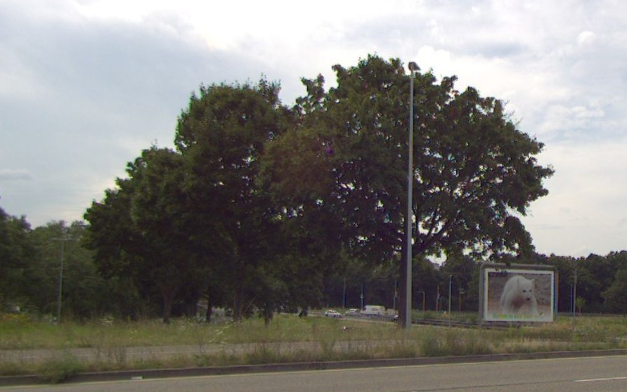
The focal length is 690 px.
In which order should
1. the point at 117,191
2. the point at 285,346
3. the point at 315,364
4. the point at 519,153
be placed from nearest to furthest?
the point at 315,364, the point at 285,346, the point at 519,153, the point at 117,191

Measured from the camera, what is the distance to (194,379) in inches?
441

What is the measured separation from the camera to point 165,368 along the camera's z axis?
1280cm

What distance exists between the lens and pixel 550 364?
12.1m

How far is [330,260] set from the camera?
44093 mm

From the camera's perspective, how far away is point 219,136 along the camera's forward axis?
38.0 meters

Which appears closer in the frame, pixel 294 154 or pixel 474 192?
pixel 294 154

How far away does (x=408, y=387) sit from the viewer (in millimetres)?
9617

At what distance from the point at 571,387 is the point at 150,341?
10.0 metres

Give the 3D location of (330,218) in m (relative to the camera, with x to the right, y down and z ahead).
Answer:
(0.84, 1.03, 33.69)

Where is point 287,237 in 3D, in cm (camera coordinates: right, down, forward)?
(-144, 235, 4106)

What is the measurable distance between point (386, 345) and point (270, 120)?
24719 mm

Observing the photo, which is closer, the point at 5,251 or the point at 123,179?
the point at 123,179

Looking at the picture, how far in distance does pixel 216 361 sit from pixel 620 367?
7477 mm

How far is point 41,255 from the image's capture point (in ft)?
273

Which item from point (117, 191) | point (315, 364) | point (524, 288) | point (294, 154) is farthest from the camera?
point (524, 288)

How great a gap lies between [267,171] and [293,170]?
2086mm

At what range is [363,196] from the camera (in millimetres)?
29346

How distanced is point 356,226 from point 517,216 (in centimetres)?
825

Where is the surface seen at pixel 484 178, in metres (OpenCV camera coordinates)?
(8.94, -0.98, 35.69)

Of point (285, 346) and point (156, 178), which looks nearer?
point (285, 346)

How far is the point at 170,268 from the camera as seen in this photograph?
1849 inches

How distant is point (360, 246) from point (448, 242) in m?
6.19
